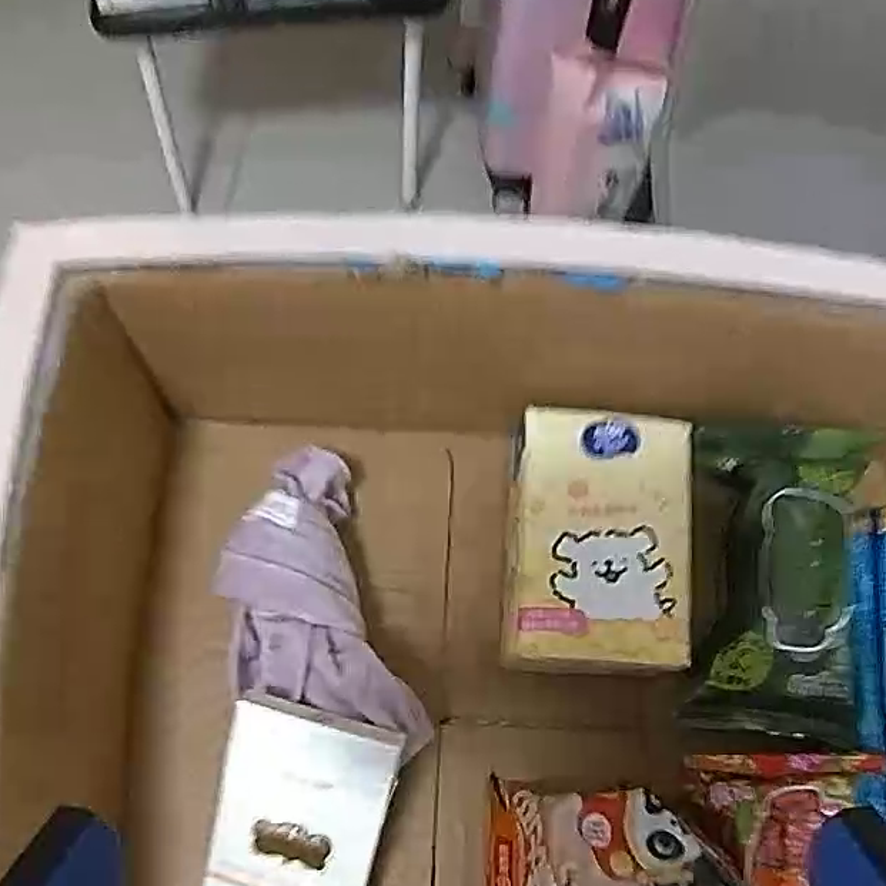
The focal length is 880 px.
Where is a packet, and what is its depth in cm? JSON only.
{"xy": [615, 855], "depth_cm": 27.2}
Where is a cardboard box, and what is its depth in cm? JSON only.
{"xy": [180, 378], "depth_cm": 31.7}
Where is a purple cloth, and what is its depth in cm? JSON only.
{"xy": [283, 572], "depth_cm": 29.3}
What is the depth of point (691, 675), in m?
0.32
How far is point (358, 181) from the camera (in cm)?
123.6
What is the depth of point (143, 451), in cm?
31.9
